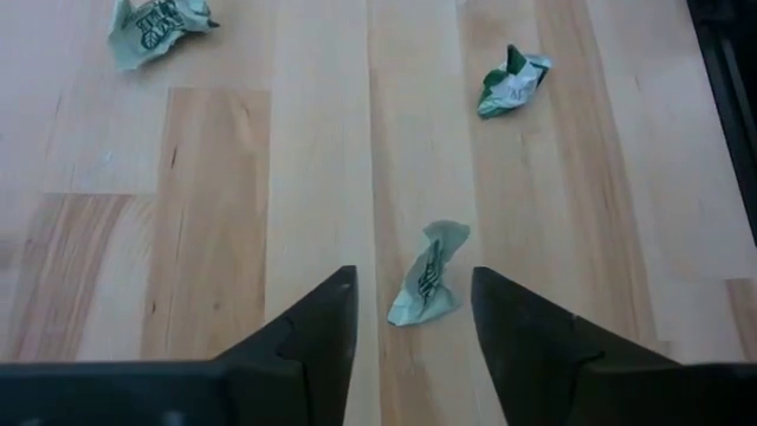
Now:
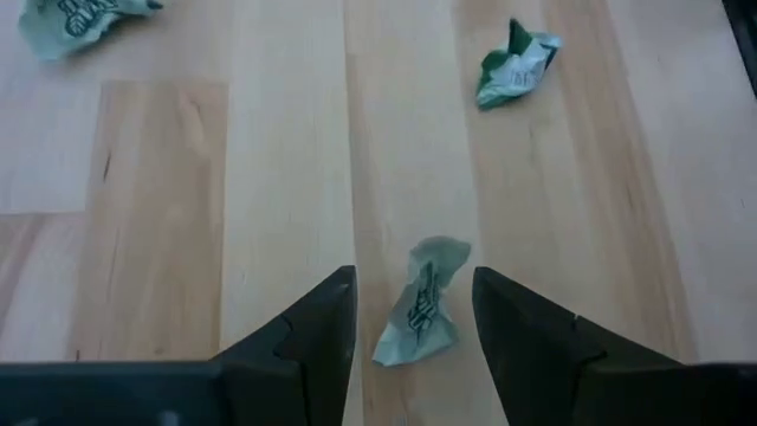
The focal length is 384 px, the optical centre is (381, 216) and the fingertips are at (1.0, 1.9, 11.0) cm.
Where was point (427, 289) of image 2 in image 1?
[433, 262]
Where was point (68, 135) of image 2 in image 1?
[142, 131]
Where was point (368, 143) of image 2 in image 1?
[386, 145]
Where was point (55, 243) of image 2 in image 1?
[134, 218]
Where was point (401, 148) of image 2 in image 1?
[414, 149]
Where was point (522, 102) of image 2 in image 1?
[516, 113]
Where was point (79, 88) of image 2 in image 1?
[151, 93]
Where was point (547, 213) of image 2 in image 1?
[534, 207]
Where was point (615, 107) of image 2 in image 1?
[596, 119]
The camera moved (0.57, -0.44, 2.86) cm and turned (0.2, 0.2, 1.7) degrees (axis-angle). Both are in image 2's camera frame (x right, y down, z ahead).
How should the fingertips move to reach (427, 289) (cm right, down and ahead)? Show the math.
In image 1: (433, 262)
Lens distortion: small
Without the rotation = (433, 262) rotated by (-0.2, -0.2, -1.7) degrees = (433, 262)
Parallax in y = 262 - 289 = -27 px
Pixels from centre = 262 - 216 = 46 px
Depth = (focal length × move down - pixels from centre × move ahead) / parallax = (384 × (-0.44) - 46 × 2.86) / (-27) = (-168.96 - 131.56) / (-27) = -300.52 / (-27) = 11.1 cm
Right of the camera = (x - centre x) × depth / focal length = (427 - 381) × 11.1 / 384 = 1.3 cm
Down from the camera = (y - centre y) × depth / focal length = (289 - 216) × 11.1 / 384 = 2.1 cm
From the fingertips = (right, down, depth) - fingertips = (1.3, 2.1, 11.1) - (1.0, 1.9, 11.0) = (0.3, 0.2, 0.1) cm
Would the fingertips close on that exact spot? yes
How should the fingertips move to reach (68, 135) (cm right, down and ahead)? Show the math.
In image 1: (142, 131)
Lens distortion: small
Without the rotation = (142, 131) rotated by (-0.2, -0.2, -1.7) degrees = (138, 139)
Parallax in x = 138 - 68 = 70 px
Pixels from centre = 138 - 381 = -243 px
Depth = (focal length × move right - pixels from centre × move ahead) / parallax = (384 × 0.57 - (-243) × 2.86) / 70 = (218.88 - (-694.98)) / 70 = 913.86 / 70 = 13.1 cm
Right of the camera ≈ -10.9 cm
Down from the camera ≈ -2.8 cm
From the fingertips = (right, down, depth) - fingertips = (-10.9, -2.8, 13.1) - (1.0, 1.9, 11.0) = (-11.9, -4.7, 2.1) cm
Would the fingertips close on that exact spot? no
